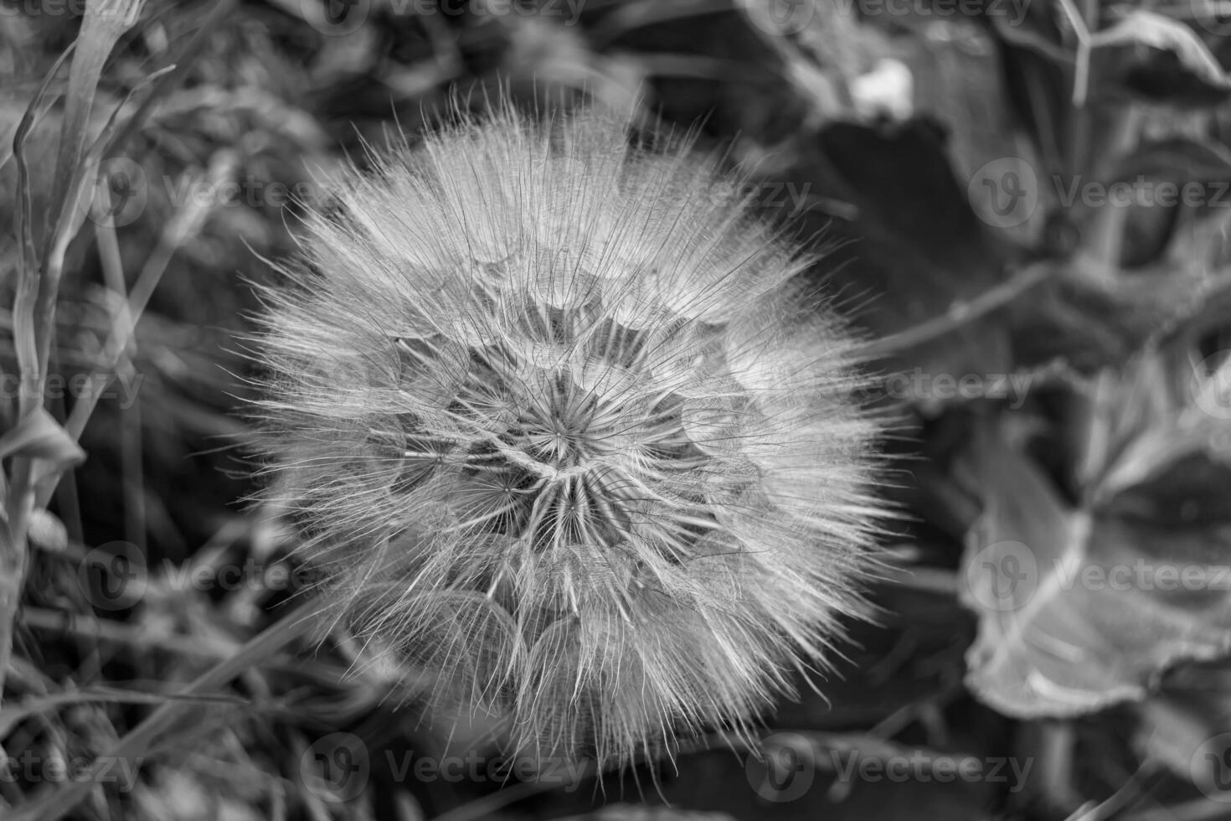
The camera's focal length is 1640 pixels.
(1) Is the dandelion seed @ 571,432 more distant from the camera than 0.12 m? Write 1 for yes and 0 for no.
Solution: 1
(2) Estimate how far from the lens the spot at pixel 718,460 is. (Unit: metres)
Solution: 0.179 m
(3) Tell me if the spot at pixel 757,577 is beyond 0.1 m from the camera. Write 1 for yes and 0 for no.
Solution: 1
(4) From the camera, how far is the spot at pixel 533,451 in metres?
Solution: 0.176 m
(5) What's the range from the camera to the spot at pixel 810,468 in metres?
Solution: 0.187 m
